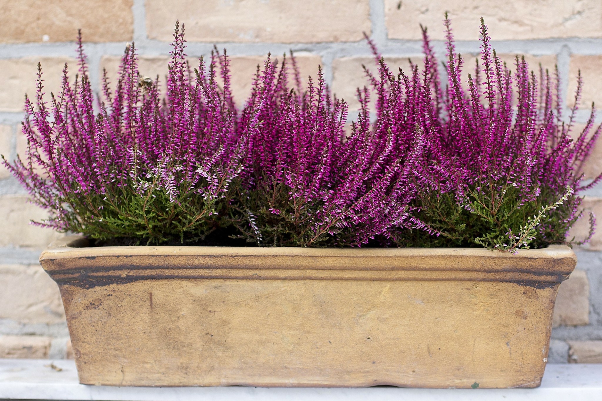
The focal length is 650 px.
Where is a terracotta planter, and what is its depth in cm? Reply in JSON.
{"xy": [307, 316], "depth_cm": 52.8}
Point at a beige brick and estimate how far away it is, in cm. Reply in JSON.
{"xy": [357, 77], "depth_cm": 70.4}
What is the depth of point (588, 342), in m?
0.691
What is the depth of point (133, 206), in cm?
51.9
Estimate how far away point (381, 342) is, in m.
0.530
